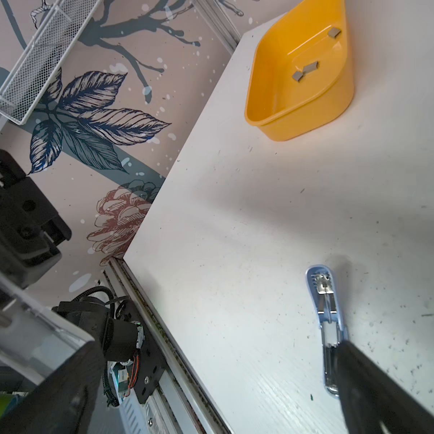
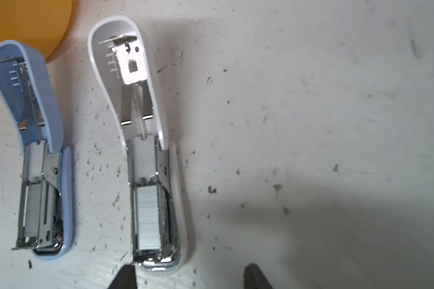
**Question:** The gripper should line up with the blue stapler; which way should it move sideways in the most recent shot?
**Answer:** left

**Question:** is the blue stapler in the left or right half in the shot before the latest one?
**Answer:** right

